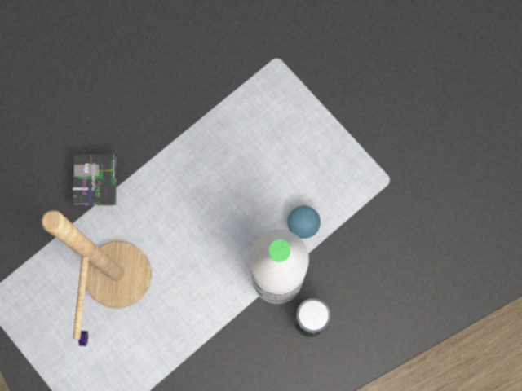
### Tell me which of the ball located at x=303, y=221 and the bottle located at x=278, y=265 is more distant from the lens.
the ball

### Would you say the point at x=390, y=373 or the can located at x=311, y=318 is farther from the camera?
the point at x=390, y=373

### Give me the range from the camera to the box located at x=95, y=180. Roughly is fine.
about 5 feet

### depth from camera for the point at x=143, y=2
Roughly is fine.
about 6 feet

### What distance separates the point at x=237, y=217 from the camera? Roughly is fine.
about 5 feet

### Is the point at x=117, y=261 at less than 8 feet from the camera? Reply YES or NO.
YES

